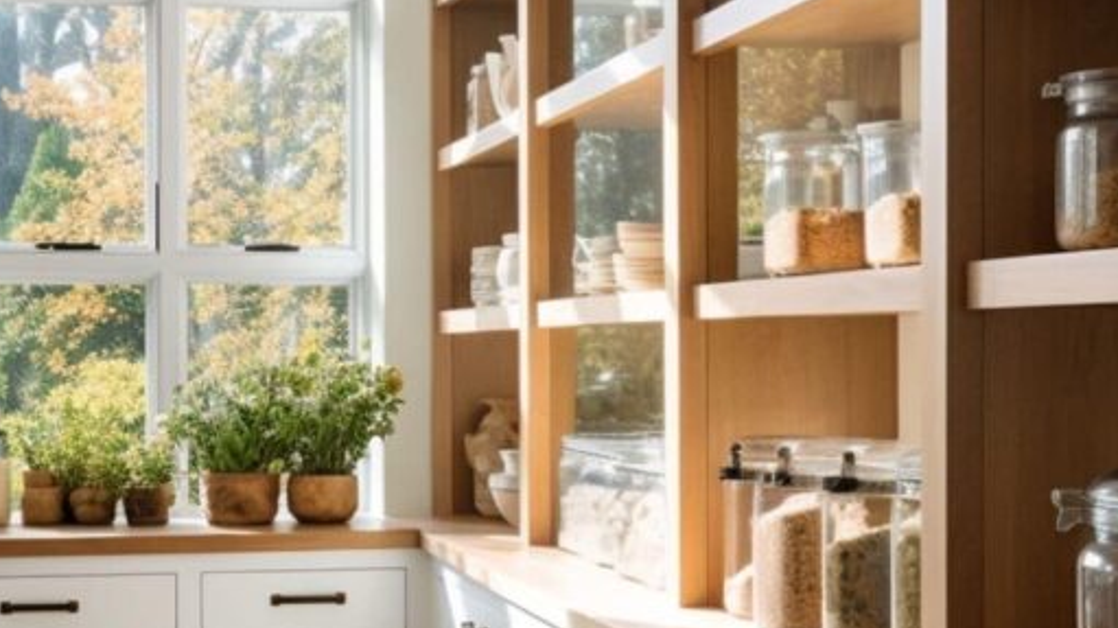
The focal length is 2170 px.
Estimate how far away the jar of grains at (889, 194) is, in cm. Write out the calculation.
Edge pixels: (886, 120), (895, 268)
Actual span ≈ 17.9 cm
Apparent span = sqrt((895 - 886)^2 + (268 - 120)^2) = 148 px
Distance = focal length * actual span / apparent span = 2170 * 17.9 / 148 = 262.5 cm
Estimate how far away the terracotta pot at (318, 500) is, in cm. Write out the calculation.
Edge pixels: (286, 498), (359, 498)
Actual span ≈ 16.5 cm
Apparent span = 359 - 286 = 73 px
Distance = focal length * actual span / apparent span = 2170 * 16.5 / 73 = 490.5 cm
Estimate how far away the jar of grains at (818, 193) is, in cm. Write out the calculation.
Edge pixels: (812, 128), (812, 274)
Actual span ≈ 19.7 cm
Apparent span = 274 - 128 = 146 px
Distance = focal length * actual span / apparent span = 2170 * 19.7 / 146 = 292.8 cm
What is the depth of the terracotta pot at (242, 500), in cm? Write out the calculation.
Edge pixels: (204, 500), (279, 500)
Actual span ≈ 16.9 cm
Apparent span = 279 - 204 = 75 px
Distance = focal length * actual span / apparent span = 2170 * 16.9 / 75 = 489.0 cm
